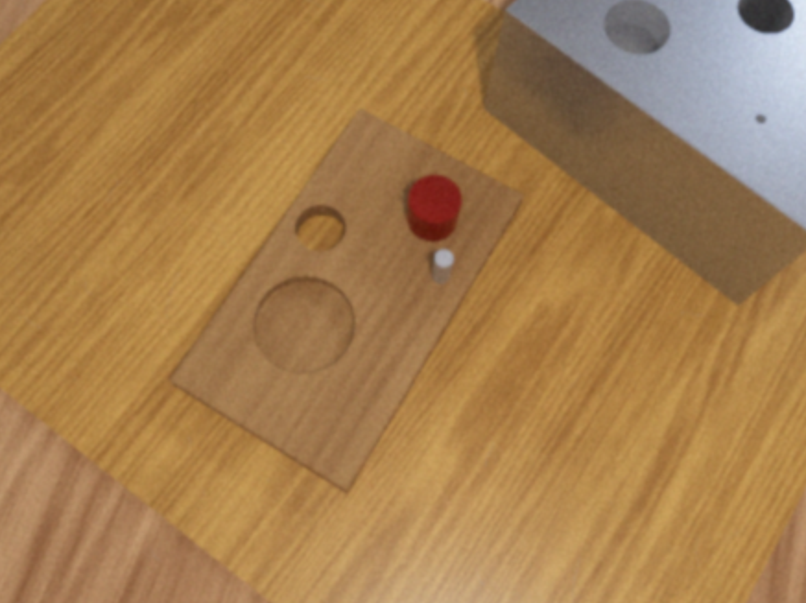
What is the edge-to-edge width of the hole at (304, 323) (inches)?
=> 1.6
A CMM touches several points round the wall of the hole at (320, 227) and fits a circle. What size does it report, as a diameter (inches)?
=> 0.9
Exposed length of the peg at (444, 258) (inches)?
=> 0.8
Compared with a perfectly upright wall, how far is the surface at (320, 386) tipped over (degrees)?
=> 90
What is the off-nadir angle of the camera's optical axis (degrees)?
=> 19
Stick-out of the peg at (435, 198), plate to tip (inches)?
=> 0.8
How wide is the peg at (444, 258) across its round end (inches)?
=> 0.3
